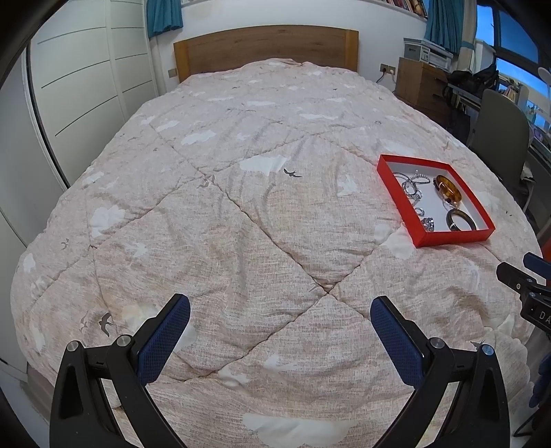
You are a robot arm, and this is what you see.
Q1. How much farther into the scene does the spot at pixel <280, 76> lie than the spot at pixel <196, 404>? A rough figure will do.
A1. 87 cm.

Q2. Could you figure out which of the spot at pixel <176, 310> and the spot at pixel <133, 319> is farther away?
A2. It would be the spot at pixel <133, 319>.

Q3. Say the depth of the spot at pixel <280, 354>. A rough figure will do.
A3. The spot at pixel <280, 354> sits about 19 cm away.

Q4. Would you say the spot at pixel <302, 233> lies more than 19 cm from where the camera is? (yes/no)
A4. Yes.

Q5. Estimate depth: the spot at pixel <114, 277>. A rough figure will do.
A5. It's roughly 25 cm from the lens.

Q6. Measure the straight-line distance from the spot at pixel <133, 319> to the spot at pixel <114, 277>. A rough figure will do.
A6. The distance is about 8 cm.

Q7. Not the pixel distance, the real one: how far is the spot at pixel <176, 310> from the spot at pixel <280, 76>? A rough figure will do.
A7. About 137 cm, straight-line.

